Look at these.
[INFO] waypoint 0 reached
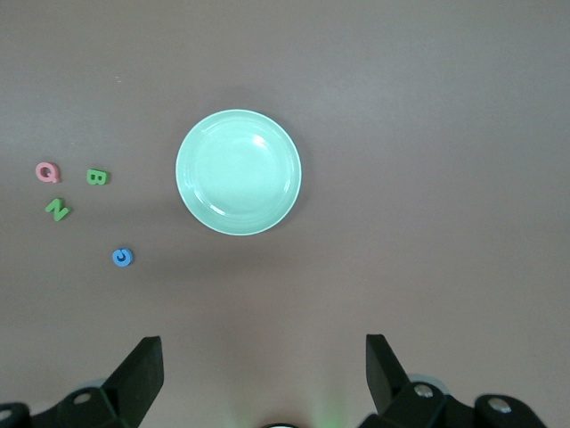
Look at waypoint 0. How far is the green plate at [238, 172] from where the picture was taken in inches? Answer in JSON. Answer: {"value_in": 22.2}
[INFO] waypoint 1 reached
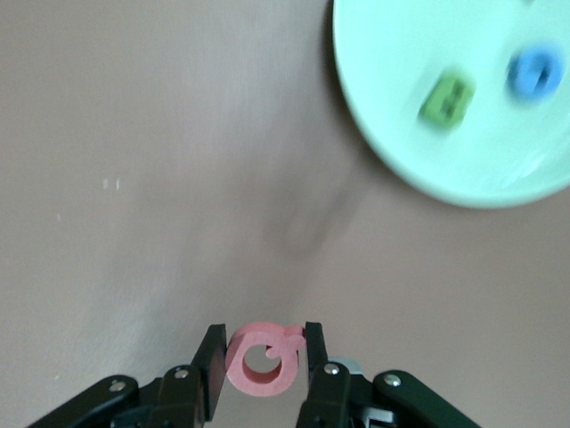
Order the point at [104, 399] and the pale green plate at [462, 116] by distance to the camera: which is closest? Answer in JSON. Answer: {"value": "point at [104, 399]"}
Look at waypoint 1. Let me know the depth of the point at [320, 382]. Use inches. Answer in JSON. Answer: {"value_in": 4.3}
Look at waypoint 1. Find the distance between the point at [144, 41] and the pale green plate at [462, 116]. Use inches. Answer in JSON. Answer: {"value_in": 7.6}
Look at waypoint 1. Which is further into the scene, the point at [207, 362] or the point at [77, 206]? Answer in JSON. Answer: {"value": "point at [77, 206]"}
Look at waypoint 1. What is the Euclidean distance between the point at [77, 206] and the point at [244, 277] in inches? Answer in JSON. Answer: {"value_in": 4.4}
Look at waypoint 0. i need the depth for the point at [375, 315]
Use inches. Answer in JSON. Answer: {"value_in": 24.2}
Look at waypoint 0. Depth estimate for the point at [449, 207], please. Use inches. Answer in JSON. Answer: {"value_in": 22.6}
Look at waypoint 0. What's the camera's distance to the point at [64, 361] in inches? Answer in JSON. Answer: {"value_in": 25.4}
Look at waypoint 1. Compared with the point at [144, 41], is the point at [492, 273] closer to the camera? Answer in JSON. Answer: {"value": false}
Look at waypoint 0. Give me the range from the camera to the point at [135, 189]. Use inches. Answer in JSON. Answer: {"value_in": 22.7}
